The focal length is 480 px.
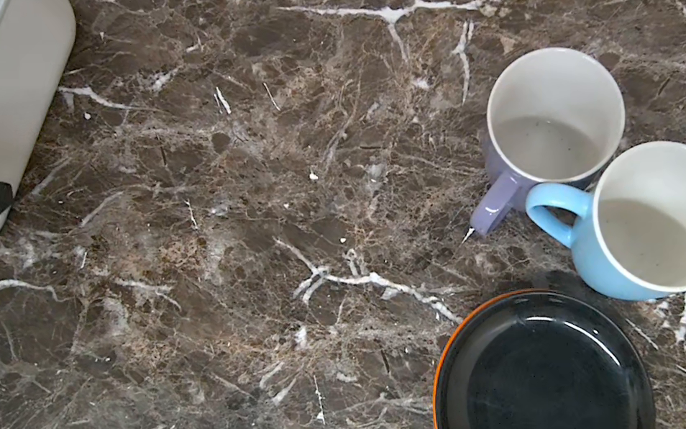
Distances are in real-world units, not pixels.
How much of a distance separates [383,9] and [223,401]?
33.0 cm

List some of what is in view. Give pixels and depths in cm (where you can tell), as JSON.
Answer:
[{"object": "lavender mug", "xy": [553, 117], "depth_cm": 35.9}, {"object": "black plate", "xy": [546, 408], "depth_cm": 31.8}, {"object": "blue mug", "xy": [661, 222]}, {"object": "orange plate", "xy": [438, 372], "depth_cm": 33.1}]

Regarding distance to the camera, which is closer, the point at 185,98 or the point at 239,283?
the point at 239,283

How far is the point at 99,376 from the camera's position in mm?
409

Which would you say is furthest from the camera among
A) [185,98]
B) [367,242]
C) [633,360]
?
[185,98]

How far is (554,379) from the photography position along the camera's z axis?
1.053ft

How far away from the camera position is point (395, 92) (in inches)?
16.37

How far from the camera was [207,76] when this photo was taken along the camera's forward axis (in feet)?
1.505

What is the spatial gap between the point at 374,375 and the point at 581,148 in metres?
0.225

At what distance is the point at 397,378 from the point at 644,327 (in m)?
0.191

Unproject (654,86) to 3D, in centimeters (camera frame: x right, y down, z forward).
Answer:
(25.6, -9.9, 36.7)

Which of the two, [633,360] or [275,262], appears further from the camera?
[275,262]

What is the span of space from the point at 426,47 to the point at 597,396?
0.976ft

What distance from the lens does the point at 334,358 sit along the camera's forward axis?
0.369 meters

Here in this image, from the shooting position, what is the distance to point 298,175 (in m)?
0.415

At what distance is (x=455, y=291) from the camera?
363mm

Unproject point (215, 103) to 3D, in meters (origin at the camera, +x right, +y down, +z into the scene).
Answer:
(-0.103, -0.086, 0.450)

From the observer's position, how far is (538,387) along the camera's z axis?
323 mm
